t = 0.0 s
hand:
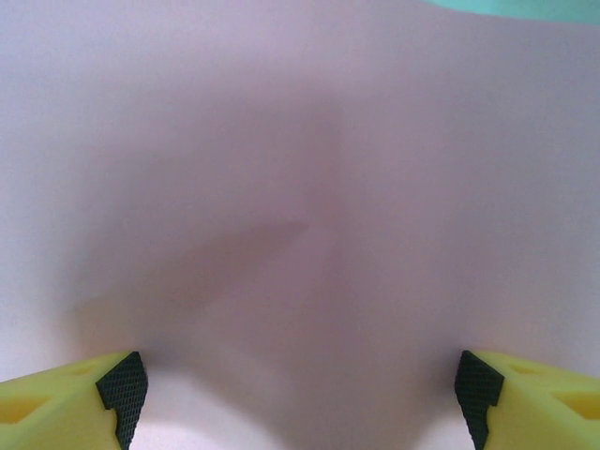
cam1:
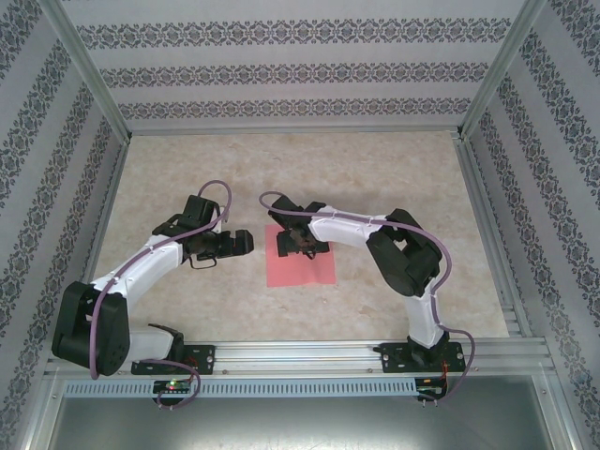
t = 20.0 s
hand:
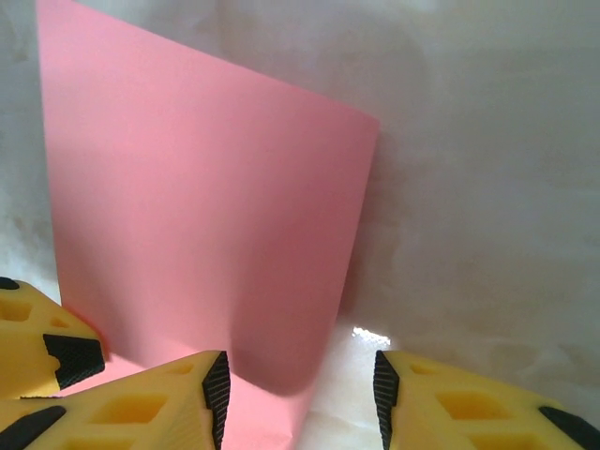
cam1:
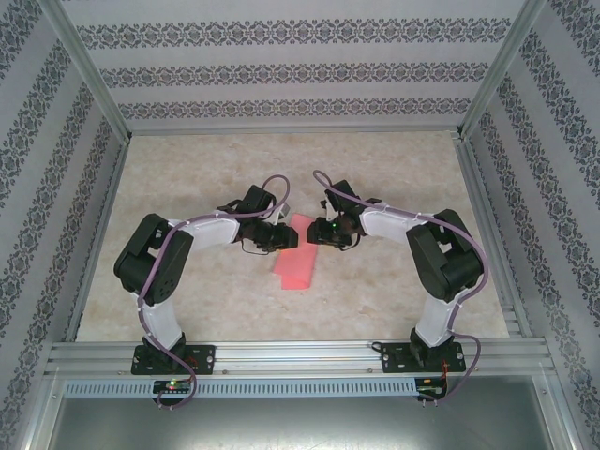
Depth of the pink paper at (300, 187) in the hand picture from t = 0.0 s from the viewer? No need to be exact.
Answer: The pink paper at (300, 187) in the hand picture from t = 0.0 s sits about 3 in away.
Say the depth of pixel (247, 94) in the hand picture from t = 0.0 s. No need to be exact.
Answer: Maybe 3 in.
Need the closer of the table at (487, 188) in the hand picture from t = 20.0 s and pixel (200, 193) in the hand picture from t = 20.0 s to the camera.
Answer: The table at (487, 188) in the hand picture from t = 20.0 s is closer to the camera.
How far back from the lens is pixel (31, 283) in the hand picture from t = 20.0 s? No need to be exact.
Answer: I'd estimate 7 in.
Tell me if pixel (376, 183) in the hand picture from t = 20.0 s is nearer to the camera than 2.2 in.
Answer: no
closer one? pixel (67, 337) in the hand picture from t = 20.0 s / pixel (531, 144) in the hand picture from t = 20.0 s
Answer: Pretty sure it's pixel (531, 144) in the hand picture from t = 20.0 s.
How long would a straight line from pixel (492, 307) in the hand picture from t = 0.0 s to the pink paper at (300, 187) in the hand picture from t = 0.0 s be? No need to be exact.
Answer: About 2 in apart.
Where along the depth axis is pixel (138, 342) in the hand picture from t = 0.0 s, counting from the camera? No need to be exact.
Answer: That's 4 in.
